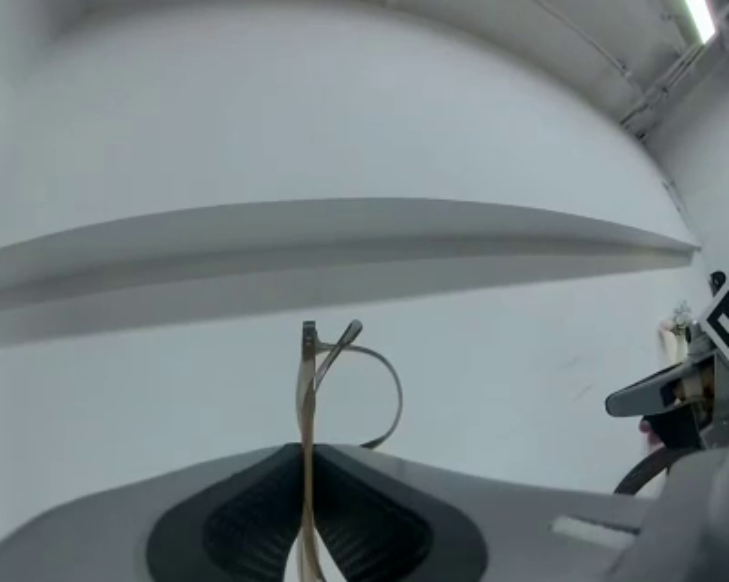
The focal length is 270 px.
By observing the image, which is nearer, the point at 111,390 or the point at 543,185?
the point at 111,390

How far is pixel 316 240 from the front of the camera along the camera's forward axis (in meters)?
0.623

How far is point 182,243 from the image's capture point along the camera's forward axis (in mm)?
477

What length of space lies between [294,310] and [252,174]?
0.940 feet

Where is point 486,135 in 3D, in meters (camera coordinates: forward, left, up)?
(0.800, -0.395, 0.485)

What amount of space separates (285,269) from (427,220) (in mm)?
355

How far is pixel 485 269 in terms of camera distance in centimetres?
79.8

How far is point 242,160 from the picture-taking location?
0.470 metres

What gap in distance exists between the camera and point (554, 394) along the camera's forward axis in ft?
2.352

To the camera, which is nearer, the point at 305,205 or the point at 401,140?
the point at 305,205

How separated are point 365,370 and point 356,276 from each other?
21.9 centimetres

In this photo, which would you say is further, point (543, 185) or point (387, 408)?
point (543, 185)

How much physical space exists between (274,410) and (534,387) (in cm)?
68.3

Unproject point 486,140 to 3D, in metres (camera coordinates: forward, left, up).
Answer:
(0.781, -0.383, 0.455)

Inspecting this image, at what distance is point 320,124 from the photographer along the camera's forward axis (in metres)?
0.576

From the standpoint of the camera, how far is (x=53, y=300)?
0.378 m

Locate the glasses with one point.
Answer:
[311, 399]

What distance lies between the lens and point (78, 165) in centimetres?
35.4
